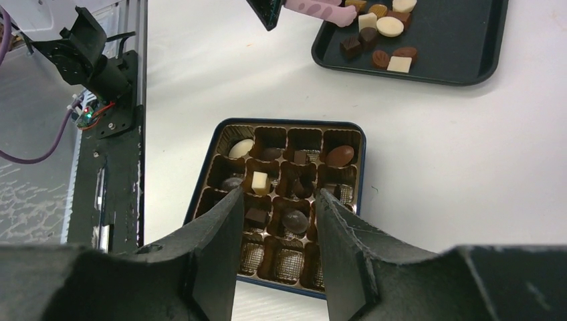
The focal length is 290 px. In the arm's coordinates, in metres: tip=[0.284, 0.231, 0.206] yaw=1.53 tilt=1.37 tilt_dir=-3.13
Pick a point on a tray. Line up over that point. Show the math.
Tray: pixel (280, 254)
Spot straight below the gripper: (319, 256)
Offset right in the image: about -0.042 m
Offset up in the image: about 0.002 m
Image right, in the arm's axes = (cos(yaw), sin(yaw)) = (cos(1.53), sin(1.53)) = (0.041, 0.999)
Image up, in the arm's axes = (-sin(yaw), cos(yaw)) = (-0.999, 0.041)
Move = offset right * image right + offset up * image up = -0.042 * (0.041, 0.999) + 0.002 * (-0.999, 0.041) = (-0.004, -0.042) m
Goal = tip + move = (0.284, 0.231) + (-0.004, -0.042) = (0.280, 0.189) m
Length of the move = sqrt((-0.004)^2 + (-0.042)^2) = 0.042 m
Lined up before moving (within 0.02 m)? 0.042 >= 0.02, so no
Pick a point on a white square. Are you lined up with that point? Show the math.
White square: pixel (400, 63)
Spot straight below the gripper: (319, 256)
Offset right in the image: about 0.126 m
Offset up in the image: about 0.242 m
Image right, in the arm's axes = (cos(yaw), sin(yaw)) = (cos(1.53), sin(1.53)) = (0.041, 0.999)
Image up, in the arm's axes = (-sin(yaw), cos(yaw)) = (-0.999, 0.041)
Move = offset right * image right + offset up * image up = 0.126 * (0.041, 0.999) + 0.242 * (-0.999, 0.041) = (-0.237, 0.136) m
Goal = tip + move = (0.284, 0.231) + (-0.237, 0.136) = (0.047, 0.367) m
Length of the move = sqrt((-0.237)^2 + 0.136^2) = 0.273 m
Lined up (within 0.02 m)? 0.273 >= 0.02, so no
